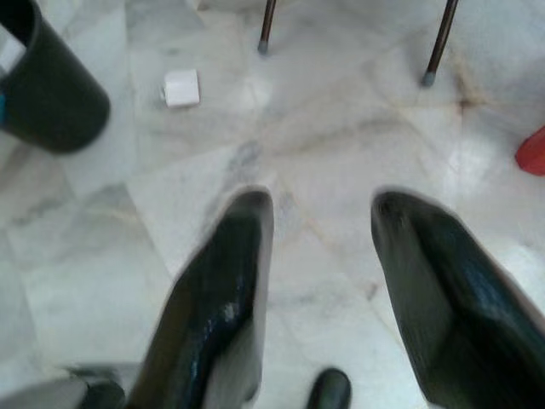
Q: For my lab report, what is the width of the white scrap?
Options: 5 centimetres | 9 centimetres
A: 9 centimetres
